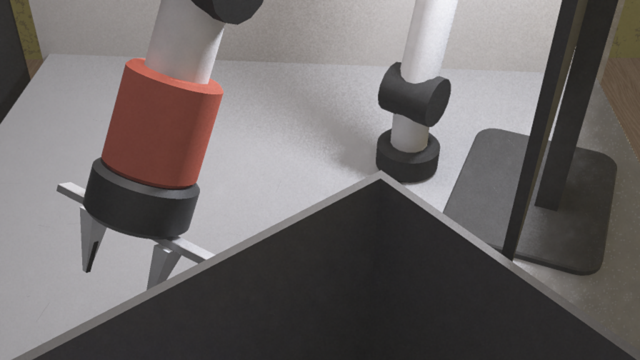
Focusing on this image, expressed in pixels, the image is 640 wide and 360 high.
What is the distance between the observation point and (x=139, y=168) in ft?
1.513

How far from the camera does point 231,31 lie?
3.403 ft

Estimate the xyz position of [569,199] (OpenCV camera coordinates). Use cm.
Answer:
(27.9, 2.2, 81.3)

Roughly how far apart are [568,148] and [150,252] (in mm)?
442

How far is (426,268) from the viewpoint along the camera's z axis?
494 millimetres

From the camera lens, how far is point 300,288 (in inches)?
19.62

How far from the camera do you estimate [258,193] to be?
0.827 meters

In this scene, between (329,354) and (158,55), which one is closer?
(158,55)

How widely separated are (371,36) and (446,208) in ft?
1.113

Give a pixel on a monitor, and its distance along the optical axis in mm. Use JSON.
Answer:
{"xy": [500, 154], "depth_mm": 878}

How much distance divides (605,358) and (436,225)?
0.418 feet

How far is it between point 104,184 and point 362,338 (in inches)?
9.82

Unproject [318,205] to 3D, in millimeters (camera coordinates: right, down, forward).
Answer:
(-1, 16, 471)

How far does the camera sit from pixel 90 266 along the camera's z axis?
0.523m

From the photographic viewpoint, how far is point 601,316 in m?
0.691

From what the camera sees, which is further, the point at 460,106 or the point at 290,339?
the point at 460,106

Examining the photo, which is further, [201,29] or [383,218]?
[383,218]

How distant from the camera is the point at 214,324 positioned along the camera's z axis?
17.96 inches
